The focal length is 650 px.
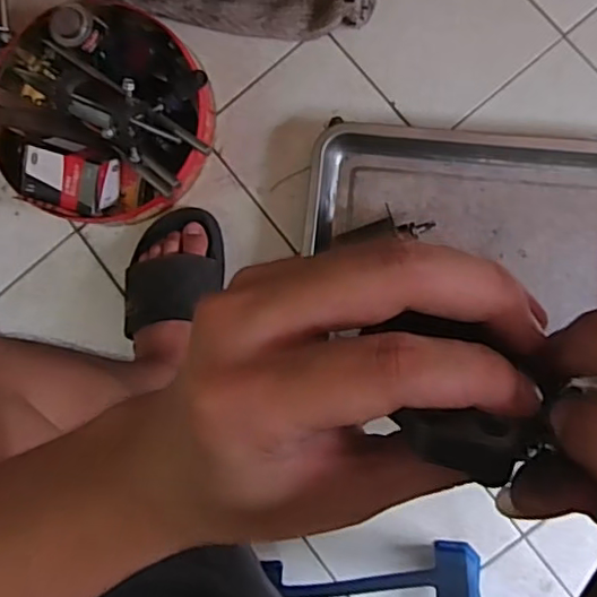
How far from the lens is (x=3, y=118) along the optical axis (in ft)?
2.484

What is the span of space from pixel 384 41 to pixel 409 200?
0.632 feet

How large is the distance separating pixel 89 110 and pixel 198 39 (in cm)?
17.7

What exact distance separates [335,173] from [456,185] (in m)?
0.141

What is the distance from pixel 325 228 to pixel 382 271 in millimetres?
582

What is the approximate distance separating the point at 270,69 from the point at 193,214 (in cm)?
20.3

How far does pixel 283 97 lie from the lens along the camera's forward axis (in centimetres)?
76.9

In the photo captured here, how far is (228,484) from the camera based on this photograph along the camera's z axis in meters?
0.185

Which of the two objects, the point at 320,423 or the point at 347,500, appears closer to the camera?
the point at 320,423

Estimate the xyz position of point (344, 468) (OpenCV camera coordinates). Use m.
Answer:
(0.013, 0.047, 0.195)

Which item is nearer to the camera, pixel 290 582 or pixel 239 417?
pixel 239 417

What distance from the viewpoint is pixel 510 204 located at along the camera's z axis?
735 mm

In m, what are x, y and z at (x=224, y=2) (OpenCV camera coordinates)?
(-0.092, -0.368, 0.757)

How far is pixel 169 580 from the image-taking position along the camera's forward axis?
0.367 meters

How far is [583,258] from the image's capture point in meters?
0.729

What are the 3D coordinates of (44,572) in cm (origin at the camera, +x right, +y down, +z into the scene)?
(-8.6, 9.1, 23.2)

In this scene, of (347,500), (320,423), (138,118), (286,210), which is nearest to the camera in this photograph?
(320,423)

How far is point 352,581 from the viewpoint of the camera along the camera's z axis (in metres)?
0.762

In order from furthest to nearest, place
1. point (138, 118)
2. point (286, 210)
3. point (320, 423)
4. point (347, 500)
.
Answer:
1. point (286, 210)
2. point (138, 118)
3. point (347, 500)
4. point (320, 423)

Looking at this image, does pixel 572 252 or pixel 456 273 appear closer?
pixel 456 273

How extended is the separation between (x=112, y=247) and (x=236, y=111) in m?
0.228

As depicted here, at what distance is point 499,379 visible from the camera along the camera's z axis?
0.170 metres

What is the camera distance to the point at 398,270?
168 millimetres
